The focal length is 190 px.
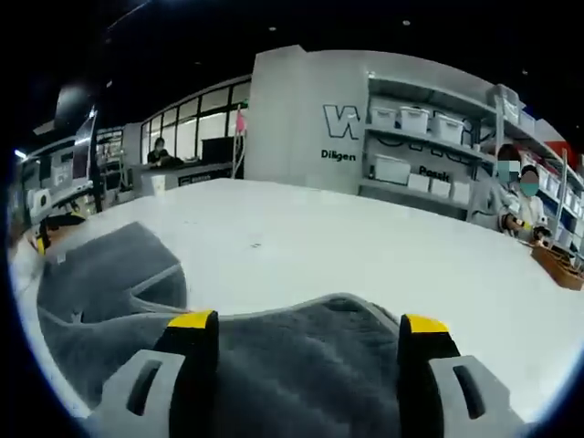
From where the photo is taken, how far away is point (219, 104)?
10.723 feet

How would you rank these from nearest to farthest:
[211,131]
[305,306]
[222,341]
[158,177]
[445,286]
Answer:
1. [222,341]
2. [305,306]
3. [445,286]
4. [158,177]
5. [211,131]

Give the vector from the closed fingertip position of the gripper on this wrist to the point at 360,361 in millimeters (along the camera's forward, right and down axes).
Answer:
(6, 39, 60)

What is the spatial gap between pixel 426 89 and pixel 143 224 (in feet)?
7.595

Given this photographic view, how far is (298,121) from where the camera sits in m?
2.339

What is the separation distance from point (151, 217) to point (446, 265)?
0.730m

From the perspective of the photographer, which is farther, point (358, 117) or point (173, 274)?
point (358, 117)

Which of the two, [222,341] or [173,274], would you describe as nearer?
[222,341]

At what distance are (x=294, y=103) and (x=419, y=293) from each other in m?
2.721

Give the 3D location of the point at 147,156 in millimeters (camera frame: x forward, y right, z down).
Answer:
(2291, -2610, -1216)

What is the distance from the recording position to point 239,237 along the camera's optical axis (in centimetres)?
35.9

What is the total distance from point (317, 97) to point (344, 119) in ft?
1.643

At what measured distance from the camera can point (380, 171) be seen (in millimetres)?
1868

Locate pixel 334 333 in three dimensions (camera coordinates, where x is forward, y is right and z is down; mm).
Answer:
(166, 31, 101)

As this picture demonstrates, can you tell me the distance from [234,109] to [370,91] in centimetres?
269.5

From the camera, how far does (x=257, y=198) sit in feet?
2.130

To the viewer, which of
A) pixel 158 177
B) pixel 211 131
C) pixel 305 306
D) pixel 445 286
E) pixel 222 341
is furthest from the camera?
pixel 211 131

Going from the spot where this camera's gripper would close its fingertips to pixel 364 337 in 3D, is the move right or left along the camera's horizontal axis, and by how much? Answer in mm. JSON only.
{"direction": "right", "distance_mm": 48}

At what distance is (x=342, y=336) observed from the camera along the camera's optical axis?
16.2 cm

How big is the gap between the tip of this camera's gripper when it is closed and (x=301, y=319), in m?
0.066

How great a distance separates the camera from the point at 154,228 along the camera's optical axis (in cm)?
35.9

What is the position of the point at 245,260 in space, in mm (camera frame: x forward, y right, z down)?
(287, -88, 49)

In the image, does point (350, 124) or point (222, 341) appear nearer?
point (222, 341)

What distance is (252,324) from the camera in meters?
0.169

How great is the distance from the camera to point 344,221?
0.495 m

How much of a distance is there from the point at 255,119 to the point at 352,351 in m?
2.940

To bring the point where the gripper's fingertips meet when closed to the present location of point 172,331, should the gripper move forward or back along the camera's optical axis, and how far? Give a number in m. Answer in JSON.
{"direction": "back", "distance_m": 0.055}
